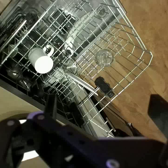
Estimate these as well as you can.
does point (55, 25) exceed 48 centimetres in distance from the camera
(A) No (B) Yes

B

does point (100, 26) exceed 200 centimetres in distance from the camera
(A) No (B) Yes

A

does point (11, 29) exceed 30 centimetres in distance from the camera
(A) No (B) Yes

B

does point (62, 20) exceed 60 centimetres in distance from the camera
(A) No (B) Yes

B

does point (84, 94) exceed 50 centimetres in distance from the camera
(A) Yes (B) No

A

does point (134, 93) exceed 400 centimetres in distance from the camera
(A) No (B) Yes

A

